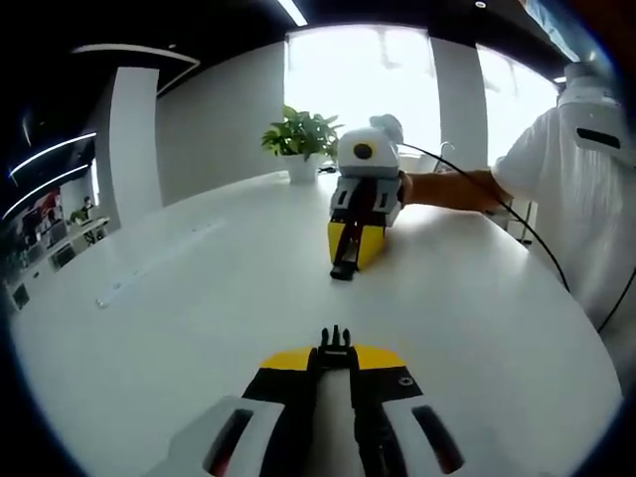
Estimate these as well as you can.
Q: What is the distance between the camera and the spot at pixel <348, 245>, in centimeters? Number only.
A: 25.9
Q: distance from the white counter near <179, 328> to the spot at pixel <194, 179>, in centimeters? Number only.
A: 289.7
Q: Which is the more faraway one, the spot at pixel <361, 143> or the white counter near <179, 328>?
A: spot at pixel <361, 143>
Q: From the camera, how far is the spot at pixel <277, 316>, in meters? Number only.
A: 0.164
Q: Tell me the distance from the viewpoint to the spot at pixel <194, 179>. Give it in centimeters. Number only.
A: 230.1
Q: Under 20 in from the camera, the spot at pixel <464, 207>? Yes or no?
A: yes
